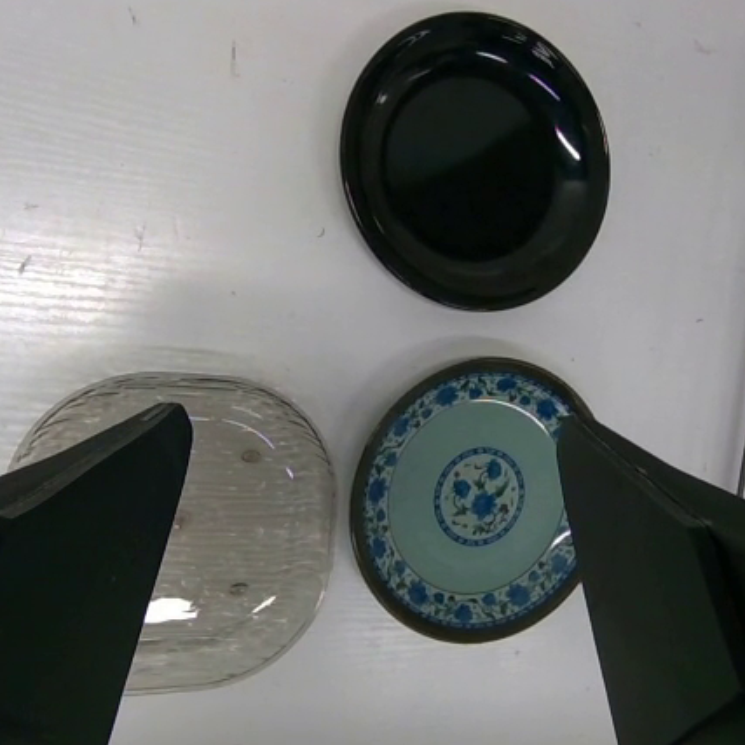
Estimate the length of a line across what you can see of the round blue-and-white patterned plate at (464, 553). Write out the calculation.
Actual size ~ 14.9 cm
Opposite edges: (456, 641), (477, 359)
Size in pixels = sqrt((477 - 456)**2 + (641 - 359)**2) = 283 px
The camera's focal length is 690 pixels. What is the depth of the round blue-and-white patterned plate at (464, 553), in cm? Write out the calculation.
Depth = focal length * actual size / size in pixels = 690 * 14.9 / 283 = 36.3 cm
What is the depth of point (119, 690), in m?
0.118
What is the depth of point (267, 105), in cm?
32.7
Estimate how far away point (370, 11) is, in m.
0.342
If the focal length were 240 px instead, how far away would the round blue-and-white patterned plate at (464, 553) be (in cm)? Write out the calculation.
Depth = focal length * actual size / size in pixels = 240 * 14.9 / 283 = 12.6 cm
